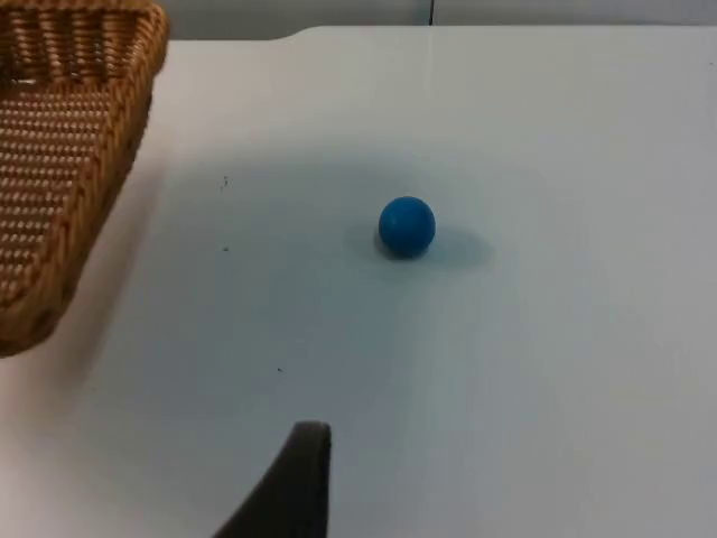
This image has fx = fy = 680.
How far does the surface at 644,72 lie from the point of view of this shot (mm)? A rough figure will do.
=> Approximately 680 millimetres.
What's farther from the viewpoint: the surface at 589,244 or the surface at 307,451?
=> The surface at 589,244.
how far the surface at 307,451 from the surface at 612,207
Report lengths in mm. A rough figure will do.
=> Approximately 508 millimetres.
What distance separates the surface at 22,124 from the surface at 355,387 (mm)? A rough figure will do.
=> Approximately 316 millimetres.
Is the surface at 355,387 nearer to the camera than the surface at 612,207, or the other way round?
=> The surface at 355,387.
